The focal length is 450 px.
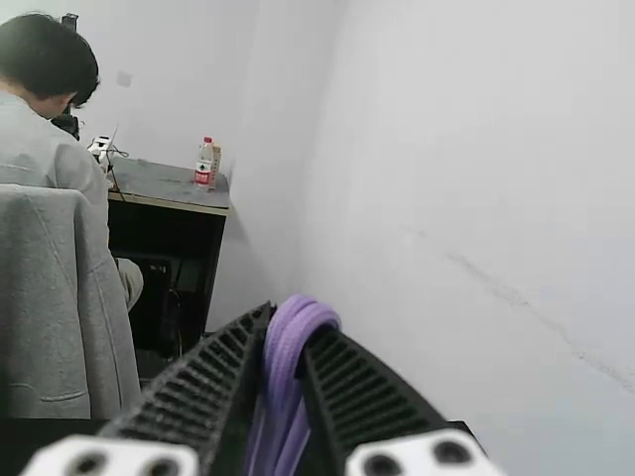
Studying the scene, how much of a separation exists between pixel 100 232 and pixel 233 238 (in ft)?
4.008

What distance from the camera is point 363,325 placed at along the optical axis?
115.8cm

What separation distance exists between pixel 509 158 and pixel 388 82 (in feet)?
1.849

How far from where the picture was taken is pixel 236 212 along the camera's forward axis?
196.4cm

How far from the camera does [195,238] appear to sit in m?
2.021

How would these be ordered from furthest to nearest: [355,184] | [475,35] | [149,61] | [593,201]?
[149,61]
[355,184]
[475,35]
[593,201]

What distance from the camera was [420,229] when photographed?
0.924 m

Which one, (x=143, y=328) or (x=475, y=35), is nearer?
(x=475, y=35)

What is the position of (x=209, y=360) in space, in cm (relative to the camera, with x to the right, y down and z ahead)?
(-2.5, 3.1, 11.1)

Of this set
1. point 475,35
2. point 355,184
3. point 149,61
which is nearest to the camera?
point 475,35

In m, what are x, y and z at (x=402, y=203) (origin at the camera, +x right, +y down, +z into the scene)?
(0.205, -0.067, 1.011)

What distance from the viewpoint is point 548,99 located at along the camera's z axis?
625mm

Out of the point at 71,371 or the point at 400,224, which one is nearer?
the point at 71,371

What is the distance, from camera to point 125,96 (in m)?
1.972

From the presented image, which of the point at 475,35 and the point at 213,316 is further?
the point at 213,316

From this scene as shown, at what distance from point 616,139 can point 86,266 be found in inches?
30.35

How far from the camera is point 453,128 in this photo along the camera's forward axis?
84.7 cm

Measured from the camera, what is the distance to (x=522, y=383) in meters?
0.614

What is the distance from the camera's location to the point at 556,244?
58.4 cm

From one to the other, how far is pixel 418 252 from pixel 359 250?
32.1cm

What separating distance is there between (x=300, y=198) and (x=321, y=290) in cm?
53.9

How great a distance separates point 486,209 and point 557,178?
0.141 metres

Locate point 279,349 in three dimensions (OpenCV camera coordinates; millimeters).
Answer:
(-8, 31, 119)
